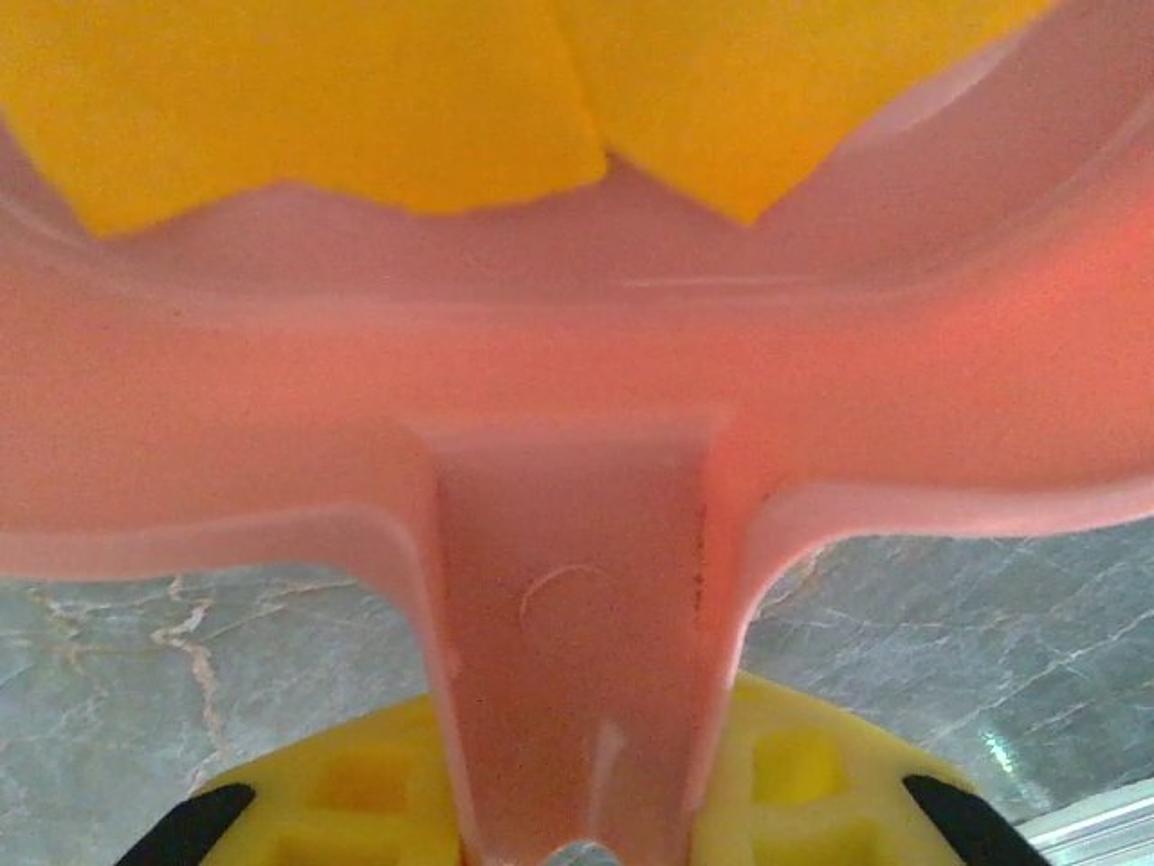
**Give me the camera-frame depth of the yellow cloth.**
6.2 cm

